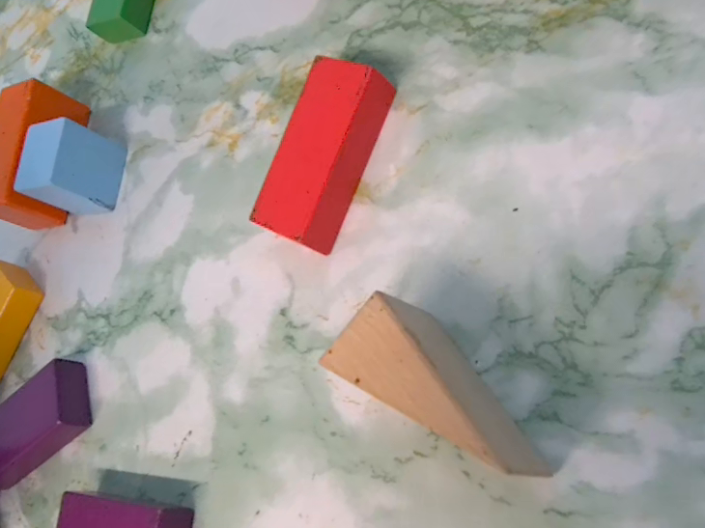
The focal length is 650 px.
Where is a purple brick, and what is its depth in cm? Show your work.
Location: (39, 419)
Endpoints: (9, 396), (55, 454)
Apparent size = √((55 − 9)² + (454 − 396)²) = 74 px
Physical size ≈ 3.3 cm
Depth = focal length × physical size ÷ apparent size = 650 × 3.3 ÷ 74 = 29.0 cm
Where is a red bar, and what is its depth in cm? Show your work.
Location: (348, 97)
Endpoints: (284, 135), (364, 168)
Apparent size = √((364 − 284)² + (168 − 135)²) = 87 px
Physical size ≈ 3.0 cm
Depth = focal length × physical size ÷ apparent size = 650 × 3.0 ÷ 87 = 22.4 cm
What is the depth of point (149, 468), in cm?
24.2
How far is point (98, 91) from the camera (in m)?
0.323
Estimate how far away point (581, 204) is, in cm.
18.3
